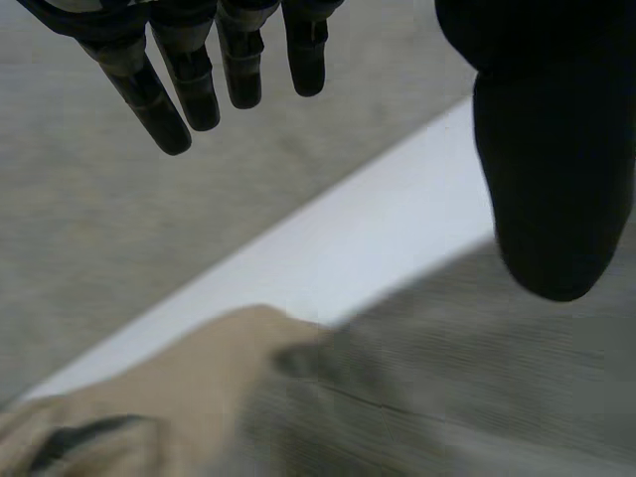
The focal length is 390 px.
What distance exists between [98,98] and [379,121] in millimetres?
454

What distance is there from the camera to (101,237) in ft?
1.857

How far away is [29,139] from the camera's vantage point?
503mm

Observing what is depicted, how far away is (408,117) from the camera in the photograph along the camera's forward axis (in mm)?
743

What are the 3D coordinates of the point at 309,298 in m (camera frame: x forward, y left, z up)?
(0.458, 0.011, -0.067)

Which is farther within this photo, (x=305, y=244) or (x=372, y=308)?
(x=305, y=244)

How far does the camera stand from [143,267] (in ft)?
1.973

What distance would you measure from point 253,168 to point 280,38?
210mm

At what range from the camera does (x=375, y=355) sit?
0.273 m

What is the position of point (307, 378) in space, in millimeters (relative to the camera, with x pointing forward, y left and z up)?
(277, 8, -97)

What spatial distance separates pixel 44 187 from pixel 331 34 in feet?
1.614

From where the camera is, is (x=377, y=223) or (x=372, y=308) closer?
(x=372, y=308)

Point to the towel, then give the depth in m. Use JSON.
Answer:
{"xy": [477, 379], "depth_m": 0.236}

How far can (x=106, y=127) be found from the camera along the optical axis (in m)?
0.538

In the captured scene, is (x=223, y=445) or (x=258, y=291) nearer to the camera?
(x=223, y=445)

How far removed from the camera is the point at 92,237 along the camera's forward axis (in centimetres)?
56.1

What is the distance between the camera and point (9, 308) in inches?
21.11

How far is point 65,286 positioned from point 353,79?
22.18 inches
